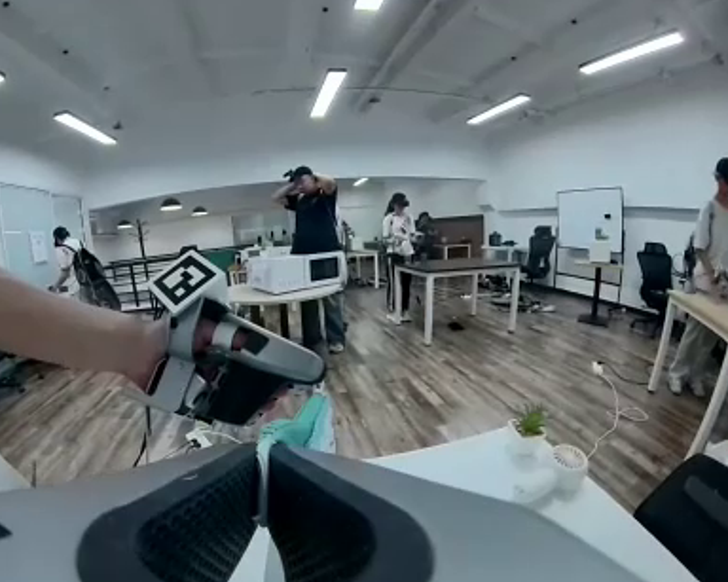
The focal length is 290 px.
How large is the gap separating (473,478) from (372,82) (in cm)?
516.5

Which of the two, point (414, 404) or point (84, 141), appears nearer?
point (414, 404)

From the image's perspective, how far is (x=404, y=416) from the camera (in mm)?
1919

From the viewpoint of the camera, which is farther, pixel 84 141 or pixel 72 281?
pixel 84 141

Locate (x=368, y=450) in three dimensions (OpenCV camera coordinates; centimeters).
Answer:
(6.9, 91.7, 157.8)

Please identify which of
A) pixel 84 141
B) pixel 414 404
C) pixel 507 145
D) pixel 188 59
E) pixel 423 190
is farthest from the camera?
pixel 423 190

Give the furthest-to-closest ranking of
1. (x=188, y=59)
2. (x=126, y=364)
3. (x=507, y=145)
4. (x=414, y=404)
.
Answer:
(x=507, y=145), (x=188, y=59), (x=414, y=404), (x=126, y=364)

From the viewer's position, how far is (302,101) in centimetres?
461.1

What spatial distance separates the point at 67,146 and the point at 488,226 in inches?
349.33

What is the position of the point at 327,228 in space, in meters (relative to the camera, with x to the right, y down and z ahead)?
(-0.301, -0.540, 2.451)

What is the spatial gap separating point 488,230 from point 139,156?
7.601 meters

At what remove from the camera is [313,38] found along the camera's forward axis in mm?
3055

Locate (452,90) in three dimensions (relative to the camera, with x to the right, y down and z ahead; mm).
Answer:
(1700, -3381, 4599)

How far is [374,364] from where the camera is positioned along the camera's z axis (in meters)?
2.680

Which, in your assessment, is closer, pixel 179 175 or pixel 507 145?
pixel 179 175

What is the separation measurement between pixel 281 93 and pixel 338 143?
4.699 feet

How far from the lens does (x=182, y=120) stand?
4122mm

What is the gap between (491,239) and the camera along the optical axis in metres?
6.319

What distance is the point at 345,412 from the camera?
1933 millimetres

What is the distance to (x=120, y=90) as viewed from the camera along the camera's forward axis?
272.9 cm

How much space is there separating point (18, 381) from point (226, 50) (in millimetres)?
4852

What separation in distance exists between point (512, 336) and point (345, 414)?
232.7cm

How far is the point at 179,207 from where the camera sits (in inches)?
193.93
